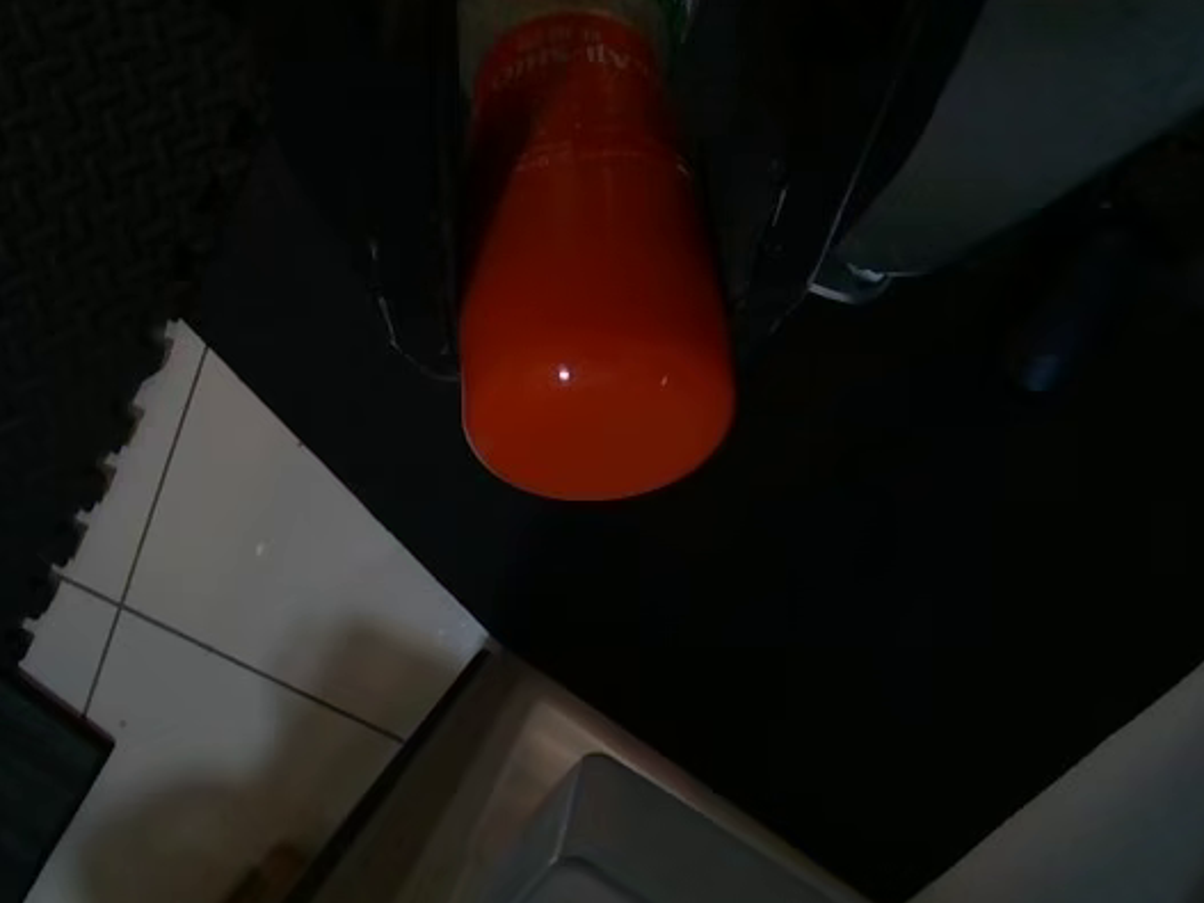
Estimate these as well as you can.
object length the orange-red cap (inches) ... 2
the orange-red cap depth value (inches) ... 3
